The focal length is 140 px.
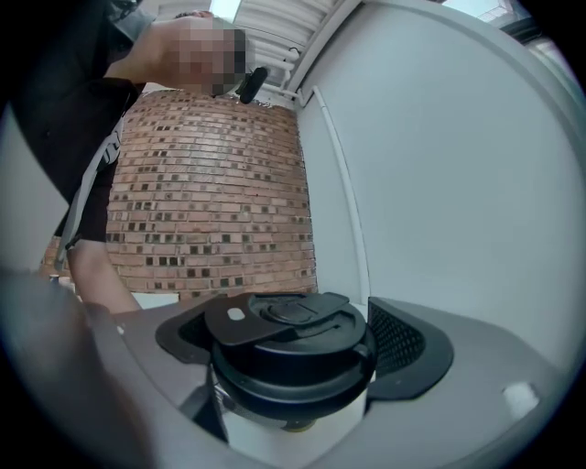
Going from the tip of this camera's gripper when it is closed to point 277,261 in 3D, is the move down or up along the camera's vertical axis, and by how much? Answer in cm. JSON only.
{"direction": "down", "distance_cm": 12.8}

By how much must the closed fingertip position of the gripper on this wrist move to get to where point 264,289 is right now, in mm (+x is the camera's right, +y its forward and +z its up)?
(-188, 656, -280)

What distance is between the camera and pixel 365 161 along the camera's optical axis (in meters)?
0.574

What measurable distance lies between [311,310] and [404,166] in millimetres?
598

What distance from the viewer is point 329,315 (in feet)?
0.269

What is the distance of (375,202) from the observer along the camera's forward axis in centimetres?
54.6

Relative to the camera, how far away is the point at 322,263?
87.5 cm

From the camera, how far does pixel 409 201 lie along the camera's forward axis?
0.415m

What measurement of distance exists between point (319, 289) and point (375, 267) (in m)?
0.475

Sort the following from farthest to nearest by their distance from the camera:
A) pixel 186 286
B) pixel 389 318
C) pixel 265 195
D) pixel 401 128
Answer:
1. pixel 265 195
2. pixel 186 286
3. pixel 401 128
4. pixel 389 318

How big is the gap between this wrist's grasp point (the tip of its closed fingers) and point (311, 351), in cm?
5.5

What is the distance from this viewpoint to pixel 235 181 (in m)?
0.798

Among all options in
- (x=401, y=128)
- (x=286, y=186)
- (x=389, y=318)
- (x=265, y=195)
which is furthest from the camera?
(x=286, y=186)

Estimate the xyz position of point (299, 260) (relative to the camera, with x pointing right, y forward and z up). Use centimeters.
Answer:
(1.6, 90.5, -18.9)

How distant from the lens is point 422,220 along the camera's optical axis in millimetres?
376

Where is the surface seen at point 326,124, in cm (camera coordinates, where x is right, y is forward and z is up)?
(19.3, 77.5, 72.1)

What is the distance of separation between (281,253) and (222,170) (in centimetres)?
64.5

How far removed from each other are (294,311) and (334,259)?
73.5cm

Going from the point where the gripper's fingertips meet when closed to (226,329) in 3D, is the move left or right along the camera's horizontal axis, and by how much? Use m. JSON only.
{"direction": "left", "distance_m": 0.031}

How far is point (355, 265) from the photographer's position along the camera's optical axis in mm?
645

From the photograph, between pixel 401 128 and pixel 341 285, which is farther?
pixel 341 285

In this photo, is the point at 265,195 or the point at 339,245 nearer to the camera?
the point at 339,245

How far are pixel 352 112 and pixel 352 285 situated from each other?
3.115 ft

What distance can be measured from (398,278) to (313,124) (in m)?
1.179

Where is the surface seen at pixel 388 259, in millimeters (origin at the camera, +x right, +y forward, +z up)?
(369, 495, -112)

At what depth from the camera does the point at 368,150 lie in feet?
1.818

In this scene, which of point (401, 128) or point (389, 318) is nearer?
point (389, 318)
